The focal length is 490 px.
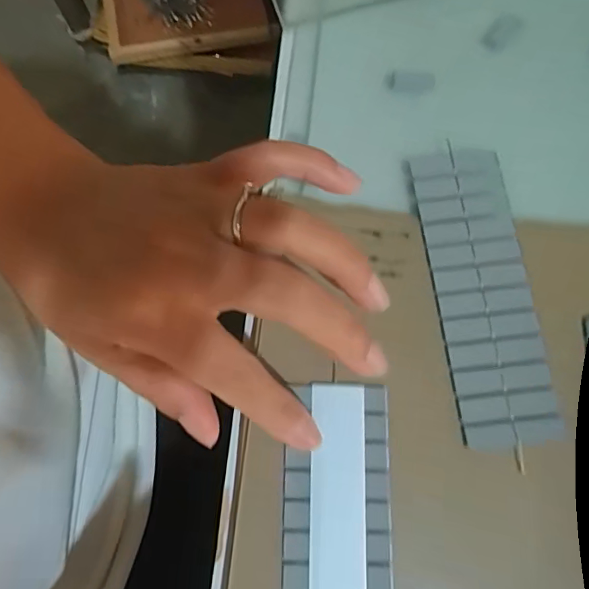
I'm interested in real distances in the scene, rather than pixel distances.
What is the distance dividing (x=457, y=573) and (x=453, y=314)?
0.362 metres

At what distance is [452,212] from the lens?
0.217 meters

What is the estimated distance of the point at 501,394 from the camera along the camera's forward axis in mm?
196

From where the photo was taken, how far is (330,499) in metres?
0.187

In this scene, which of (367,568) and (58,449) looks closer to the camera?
(367,568)

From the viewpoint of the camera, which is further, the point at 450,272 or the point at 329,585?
the point at 450,272

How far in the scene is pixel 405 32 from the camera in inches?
9.32

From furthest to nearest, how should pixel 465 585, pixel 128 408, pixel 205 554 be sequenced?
pixel 465 585 → pixel 205 554 → pixel 128 408

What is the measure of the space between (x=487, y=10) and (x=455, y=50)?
2.7 centimetres

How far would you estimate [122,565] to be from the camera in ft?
1.000

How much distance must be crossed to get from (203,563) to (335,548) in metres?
0.246

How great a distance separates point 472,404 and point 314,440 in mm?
64

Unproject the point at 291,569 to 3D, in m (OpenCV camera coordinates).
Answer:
(-0.001, 0.101, 0.181)

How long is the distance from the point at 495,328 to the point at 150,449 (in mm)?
229

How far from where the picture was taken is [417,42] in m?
0.238

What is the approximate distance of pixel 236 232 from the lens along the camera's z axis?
17.2cm

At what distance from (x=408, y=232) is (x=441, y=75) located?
3.40 inches

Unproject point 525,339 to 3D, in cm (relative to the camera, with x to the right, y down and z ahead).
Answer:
(9.5, 1.8, 20.2)

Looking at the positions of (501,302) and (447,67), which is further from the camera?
(447,67)

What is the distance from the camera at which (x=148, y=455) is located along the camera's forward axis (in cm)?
31.9

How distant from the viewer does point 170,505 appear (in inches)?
15.72

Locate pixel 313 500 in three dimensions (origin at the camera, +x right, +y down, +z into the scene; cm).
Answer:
(0.7, 7.8, 18.7)

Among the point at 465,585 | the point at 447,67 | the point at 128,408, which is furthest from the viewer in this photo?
the point at 465,585
